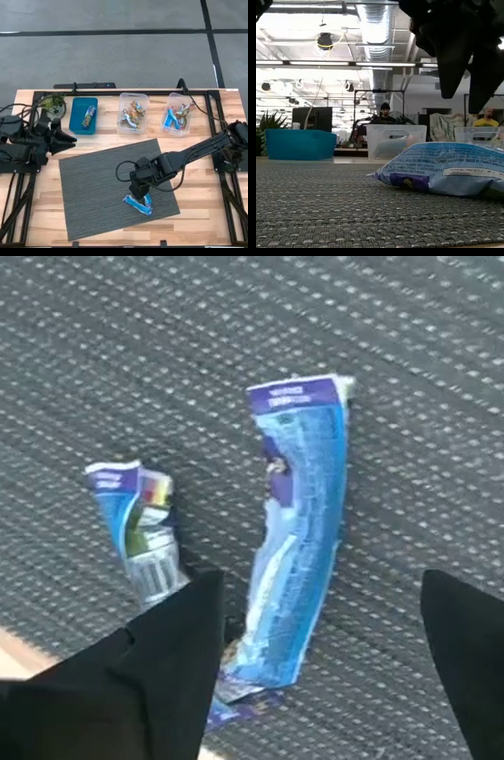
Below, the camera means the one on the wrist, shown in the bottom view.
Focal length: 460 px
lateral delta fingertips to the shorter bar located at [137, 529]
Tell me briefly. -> From here, 66 millimeters to the left.
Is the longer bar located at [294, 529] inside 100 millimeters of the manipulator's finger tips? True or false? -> true
